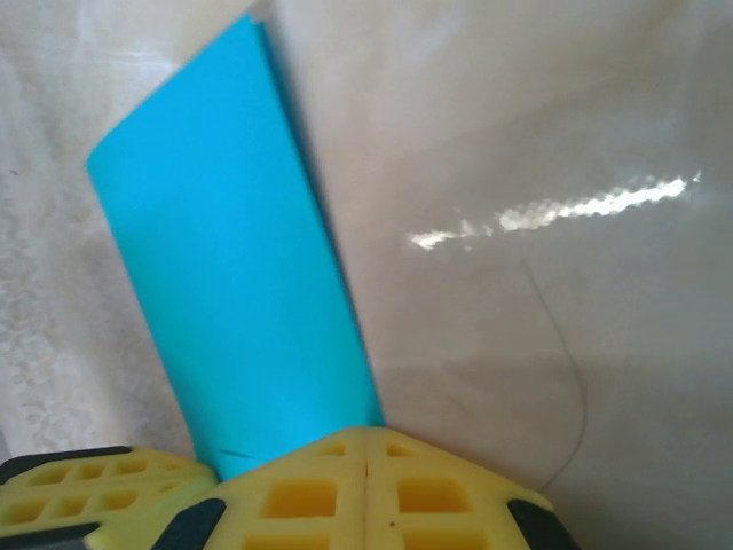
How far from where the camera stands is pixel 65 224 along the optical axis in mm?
188

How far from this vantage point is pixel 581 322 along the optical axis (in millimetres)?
61

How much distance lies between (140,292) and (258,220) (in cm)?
7.6

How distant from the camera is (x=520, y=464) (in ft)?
0.237

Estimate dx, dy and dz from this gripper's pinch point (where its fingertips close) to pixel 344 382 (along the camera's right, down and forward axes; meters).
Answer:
(-0.005, -0.014, 0.001)

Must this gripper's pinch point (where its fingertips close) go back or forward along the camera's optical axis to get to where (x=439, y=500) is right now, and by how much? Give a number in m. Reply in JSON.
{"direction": "back", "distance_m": 0.022}

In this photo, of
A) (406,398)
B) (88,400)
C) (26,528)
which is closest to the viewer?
(406,398)

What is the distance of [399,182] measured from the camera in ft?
0.242

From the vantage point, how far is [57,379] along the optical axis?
0.271 metres

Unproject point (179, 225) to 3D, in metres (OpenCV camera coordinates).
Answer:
(-0.051, -0.015, 0.121)

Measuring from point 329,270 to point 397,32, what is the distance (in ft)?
0.141

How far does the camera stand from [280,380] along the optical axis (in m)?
0.110

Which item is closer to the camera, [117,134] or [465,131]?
[465,131]

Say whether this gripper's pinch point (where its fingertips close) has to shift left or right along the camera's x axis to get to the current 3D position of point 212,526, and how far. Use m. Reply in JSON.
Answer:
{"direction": "left", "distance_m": 0.021}

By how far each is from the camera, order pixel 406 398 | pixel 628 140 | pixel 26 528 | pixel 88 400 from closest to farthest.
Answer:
pixel 628 140, pixel 406 398, pixel 26 528, pixel 88 400

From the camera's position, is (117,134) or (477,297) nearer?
(477,297)

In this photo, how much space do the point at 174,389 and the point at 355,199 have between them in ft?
0.364

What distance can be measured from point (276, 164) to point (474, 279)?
4.6 cm

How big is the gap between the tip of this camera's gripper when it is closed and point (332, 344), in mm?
23

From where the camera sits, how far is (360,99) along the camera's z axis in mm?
75

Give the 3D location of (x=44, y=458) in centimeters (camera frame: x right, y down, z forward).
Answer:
(-10.8, 6.0, 14.9)

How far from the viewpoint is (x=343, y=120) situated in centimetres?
7.8

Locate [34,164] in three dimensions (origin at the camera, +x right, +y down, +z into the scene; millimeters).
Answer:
(-145, -50, 194)

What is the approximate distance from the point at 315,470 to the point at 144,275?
10.1cm

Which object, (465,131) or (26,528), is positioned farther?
(26,528)

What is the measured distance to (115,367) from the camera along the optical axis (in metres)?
0.193

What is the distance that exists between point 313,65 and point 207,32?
1.30 inches
